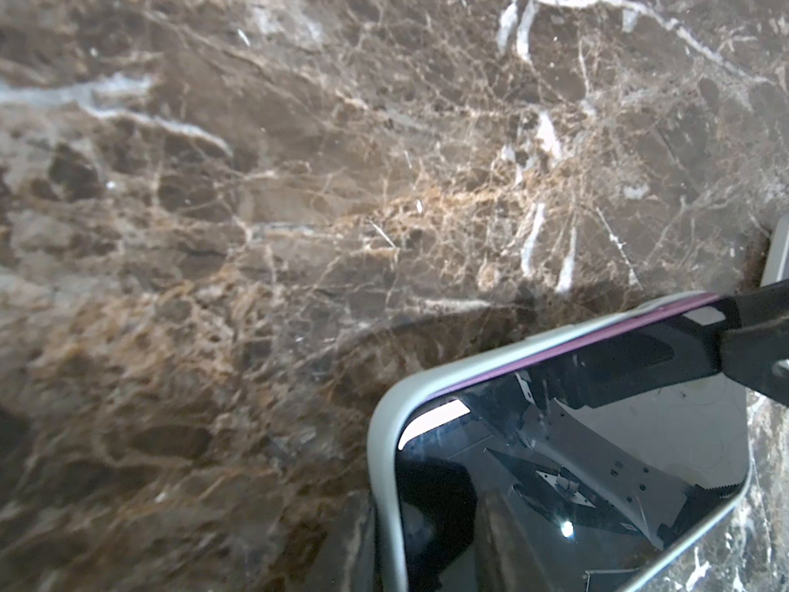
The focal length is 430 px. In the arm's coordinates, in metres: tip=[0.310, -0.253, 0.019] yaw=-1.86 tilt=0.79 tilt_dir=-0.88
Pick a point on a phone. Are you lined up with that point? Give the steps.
Phone: pixel (595, 419)
Spot straight below the gripper: (418, 521)
Error right in the picture ≈ 0.055 m
Error up in the picture ≈ 0.016 m
Picture right, in the arm's axes = (cos(yaw), sin(yaw)) = (cos(-1.86), sin(-1.86)) = (-0.285, -0.958)
Picture up, in the arm's axes = (-sin(yaw), cos(yaw)) = (0.958, -0.285)
Move = error right × picture right + error up × picture up = 0.055 × (-0.285, -0.958) + 0.016 × (0.958, -0.285) = (0.000, -0.057) m
Target = tip + move = (0.310, -0.253) + (0.000, -0.057) = (0.310, -0.310) m
Distance to move = √(0.000² + (-0.057)²) = 0.057 m
Lined up (within 0.02 m)? 0.057 ≥ 0.02, so no
